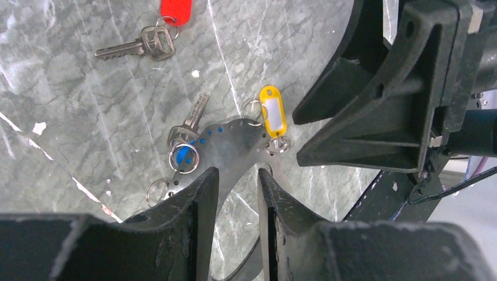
### Counting the yellow tag near (269, 96) and the silver key near (147, 44), how many lie further left in the image than the silver key near (147, 44): one or none?
none

### In a left-right flipped copy of this picture, which side would the silver key near (147, 44) be on relative to the yellow tag near (269, 96), left or right?
right

